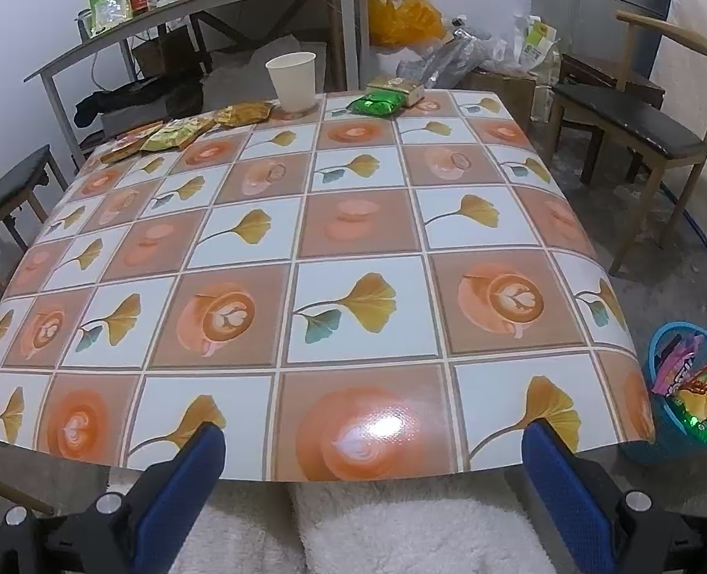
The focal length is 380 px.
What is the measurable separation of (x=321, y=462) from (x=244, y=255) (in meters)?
0.193

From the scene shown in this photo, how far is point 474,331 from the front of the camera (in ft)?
0.794

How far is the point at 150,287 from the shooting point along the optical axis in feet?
1.014

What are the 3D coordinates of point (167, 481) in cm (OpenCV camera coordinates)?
(-4.7, 4.6, 7.6)

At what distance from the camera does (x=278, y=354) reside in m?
0.245

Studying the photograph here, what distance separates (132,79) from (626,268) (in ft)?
7.344

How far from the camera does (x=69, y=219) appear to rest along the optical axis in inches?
17.30

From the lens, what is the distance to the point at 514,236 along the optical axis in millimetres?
307

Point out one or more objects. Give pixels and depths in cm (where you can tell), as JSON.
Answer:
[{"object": "cluttered side table", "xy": [201, 4]}, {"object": "white paper cup", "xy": [290, 77], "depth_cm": 50.6}, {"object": "green wrapper", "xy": [380, 105], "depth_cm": 50.6}]

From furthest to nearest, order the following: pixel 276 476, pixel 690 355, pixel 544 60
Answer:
pixel 544 60 > pixel 690 355 > pixel 276 476

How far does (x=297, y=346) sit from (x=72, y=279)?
295 mm

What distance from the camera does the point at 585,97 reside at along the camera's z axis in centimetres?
80.5

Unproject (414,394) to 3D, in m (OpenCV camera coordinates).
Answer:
(0.036, 0.063, 0.216)

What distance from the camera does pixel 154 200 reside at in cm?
42.3

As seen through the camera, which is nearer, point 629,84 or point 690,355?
point 690,355

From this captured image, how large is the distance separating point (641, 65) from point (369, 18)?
1.360 metres

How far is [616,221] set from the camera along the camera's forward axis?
3.568 ft

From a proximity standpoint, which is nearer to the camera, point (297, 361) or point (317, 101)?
point (297, 361)
